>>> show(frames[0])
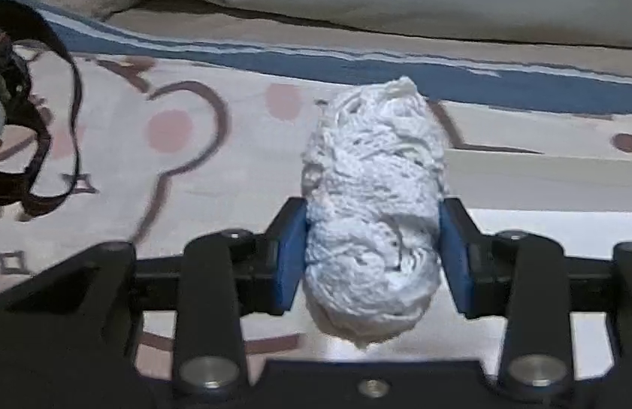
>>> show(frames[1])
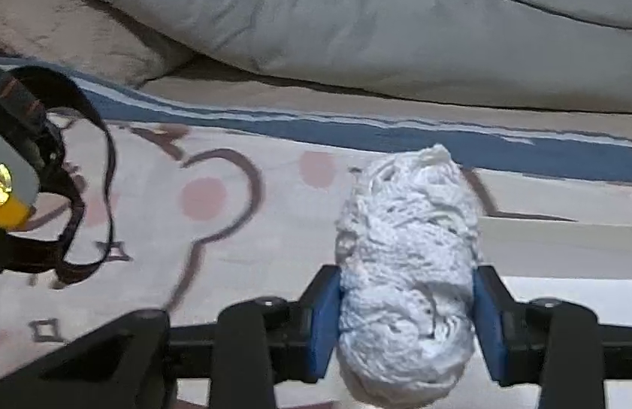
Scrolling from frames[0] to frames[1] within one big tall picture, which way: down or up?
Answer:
up
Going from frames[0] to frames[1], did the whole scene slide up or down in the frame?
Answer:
down
